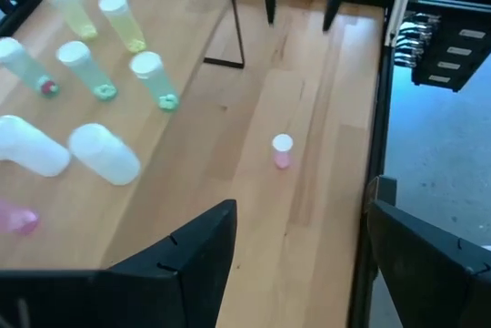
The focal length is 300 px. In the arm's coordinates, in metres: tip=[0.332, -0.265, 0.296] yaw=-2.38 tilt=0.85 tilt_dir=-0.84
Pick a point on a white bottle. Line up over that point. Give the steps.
White bottle: at (13, 139)
Spot straight below the gripper: (276, 295)
Error right in the image ≈ -0.222 m
Error up in the image ≈ 0.097 m
Image right, in the arm's axes = (cos(yaw), sin(yaw)) = (cos(-2.38), sin(-2.38)) = (-0.724, -0.690)
Image up, in the arm's axes = (-sin(yaw), cos(yaw)) = (0.690, -0.724)
Move = error right × image right + error up × image up = -0.222 × (-0.724, -0.690) + 0.097 × (0.690, -0.724) = (0.228, 0.083) m
Target = tip + move = (0.332, -0.265) + (0.228, 0.083) = (0.560, -0.182) m
Distance to move = √(0.228² + 0.083²) = 0.243 m
Lined up before moving (within 0.02 m)? 0.243 ≥ 0.02, so no
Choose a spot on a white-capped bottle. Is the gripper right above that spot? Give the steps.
White-capped bottle: at (74, 54)
Spot straight below the gripper: (276, 295)
Error right in the image ≈ -0.198 m
Error up in the image ≈ 0.188 m
Image right, in the arm's axes = (cos(yaw), sin(yaw)) = (cos(-2.38), sin(-2.38)) = (-0.724, -0.690)
Image up, in the arm's axes = (-sin(yaw), cos(yaw)) = (0.690, -0.724)
Move = error right × image right + error up × image up = -0.198 × (-0.724, -0.690) + 0.188 × (0.690, -0.724) = (0.273, 0.001) m
Target = tip + move = (0.332, -0.265) + (0.273, 0.001) = (0.605, -0.264) m
Distance to move = √(0.273² + 0.001²) = 0.273 m
Lined up (within 0.02 m)? 0.273 ≥ 0.02, so no
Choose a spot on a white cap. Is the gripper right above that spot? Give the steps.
White cap: at (146, 64)
Spot straight below the gripper: (276, 295)
Error right in the image ≈ -0.125 m
Error up in the image ≈ 0.173 m
Image right, in the arm's axes = (cos(yaw), sin(yaw)) = (cos(-2.38), sin(-2.38)) = (-0.724, -0.690)
Image up, in the arm's axes = (-sin(yaw), cos(yaw)) = (0.690, -0.724)
Move = error right × image right + error up × image up = -0.125 × (-0.724, -0.690) + 0.173 × (0.690, -0.724) = (0.210, -0.039) m
Target = tip + move = (0.332, -0.265) + (0.210, -0.039) = (0.542, -0.304) m
Distance to move = √(0.210² + (-0.039)²) = 0.214 m
Lined up (within 0.02 m)? 0.214 ≥ 0.02, so no
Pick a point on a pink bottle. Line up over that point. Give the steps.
Pink bottle: at (6, 218)
Spot straight below the gripper: (276, 295)
Error right in the image ≈ -0.222 m
Error up in the image ≈ 0.039 m
Image right, in the arm's axes = (cos(yaw), sin(yaw)) = (cos(-2.38), sin(-2.38)) = (-0.724, -0.690)
Image up, in the arm's axes = (-sin(yaw), cos(yaw)) = (0.690, -0.724)
Move = error right × image right + error up × image up = -0.222 × (-0.724, -0.690) + 0.039 × (0.690, -0.724) = (0.188, 0.125) m
Target = tip + move = (0.332, -0.265) + (0.188, 0.125) = (0.520, -0.140) m
Distance to move = √(0.188² + 0.125²) = 0.226 m
Lined up before moving (within 0.02 m)? 0.226 ≥ 0.02, so no
